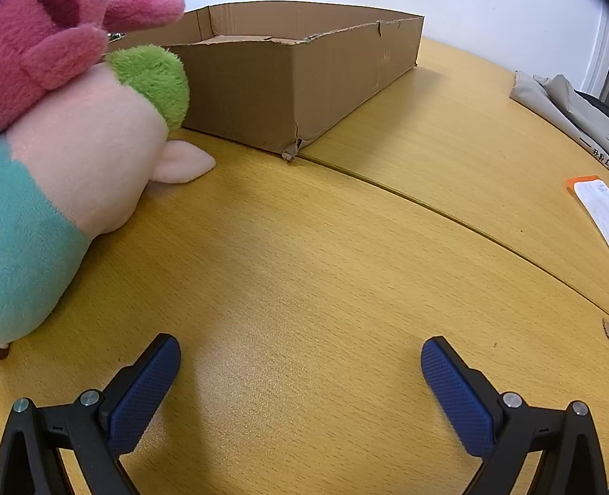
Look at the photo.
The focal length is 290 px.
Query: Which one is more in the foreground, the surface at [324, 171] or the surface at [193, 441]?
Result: The surface at [193, 441].
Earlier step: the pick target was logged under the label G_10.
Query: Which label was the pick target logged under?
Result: G_10
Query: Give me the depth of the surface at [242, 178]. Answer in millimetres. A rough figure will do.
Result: Roughly 177 millimetres.
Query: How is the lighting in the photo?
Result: Bright, with soft shadows
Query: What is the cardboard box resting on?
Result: The cardboard box is on the wooden table.
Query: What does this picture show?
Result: A two-fingered gripper is over a wooden table that holds colorful plush material, an open cardboard box and some grey fabric.
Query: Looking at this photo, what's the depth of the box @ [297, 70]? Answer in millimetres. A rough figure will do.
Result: Roughly 141 millimetres.
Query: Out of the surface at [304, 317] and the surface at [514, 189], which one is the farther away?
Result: The surface at [514, 189].
